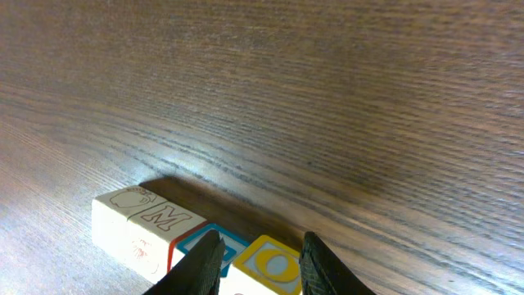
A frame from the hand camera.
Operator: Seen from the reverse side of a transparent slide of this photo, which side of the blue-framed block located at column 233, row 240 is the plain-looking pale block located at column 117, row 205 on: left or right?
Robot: right
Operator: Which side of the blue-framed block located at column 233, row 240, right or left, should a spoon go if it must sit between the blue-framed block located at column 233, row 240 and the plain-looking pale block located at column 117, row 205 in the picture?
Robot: left
